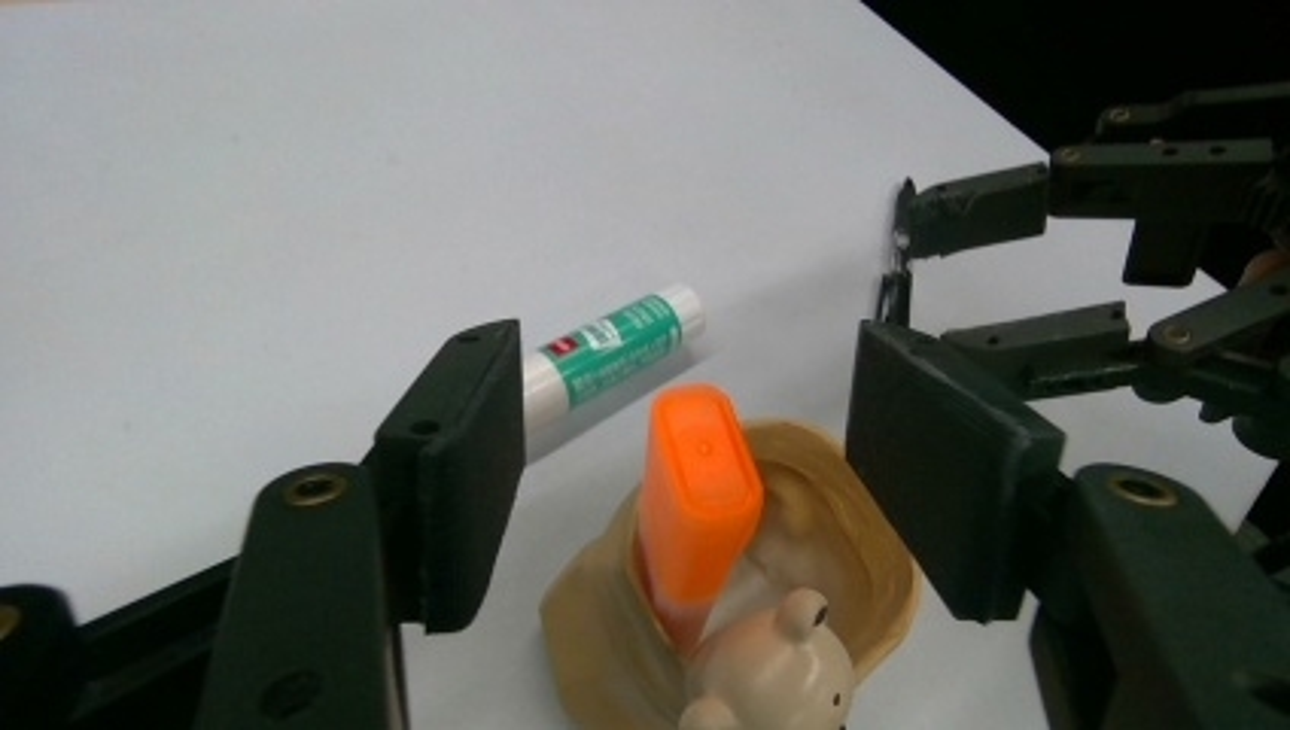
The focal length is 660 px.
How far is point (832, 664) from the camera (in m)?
0.115
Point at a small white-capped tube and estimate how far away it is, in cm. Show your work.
Location: (619, 342)
Edges: (589, 322), (621, 378)
Size in pixels = sqrt((621 - 589)**2 + (378 - 322)**2) = 64 px
Real size ~ 2.3 cm
Distance = focal length * real size / size in pixels = 660 * 2.3 / 64 = 23.7 cm
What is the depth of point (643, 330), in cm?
24.9
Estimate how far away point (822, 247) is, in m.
0.343
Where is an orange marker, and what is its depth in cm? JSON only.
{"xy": [701, 488], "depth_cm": 9.9}
